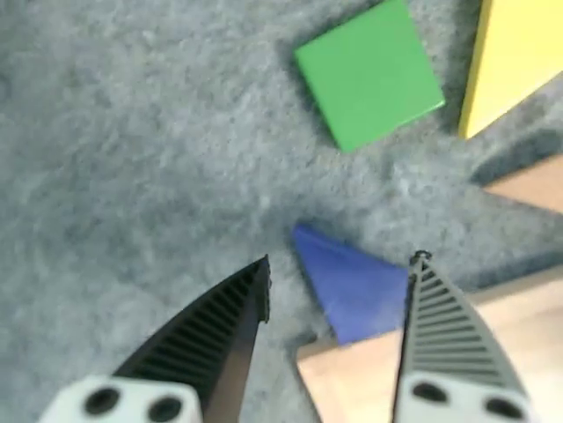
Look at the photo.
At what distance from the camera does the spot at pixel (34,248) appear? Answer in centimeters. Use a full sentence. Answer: The z-distance from the camera to the spot at pixel (34,248) is 15.7 cm.
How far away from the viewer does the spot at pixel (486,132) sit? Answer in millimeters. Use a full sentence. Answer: The estimated depth of the spot at pixel (486,132) from the camera is 133 mm.
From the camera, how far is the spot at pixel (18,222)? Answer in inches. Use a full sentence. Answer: The z-distance from the camera to the spot at pixel (18,222) is 6.1 in.
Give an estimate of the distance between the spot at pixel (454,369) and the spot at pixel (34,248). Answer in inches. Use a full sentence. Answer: As the crow flies, the spot at pixel (454,369) to the spot at pixel (34,248) is 6.1 in.
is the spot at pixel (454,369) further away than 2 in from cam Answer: yep
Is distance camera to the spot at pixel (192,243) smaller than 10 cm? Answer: nope
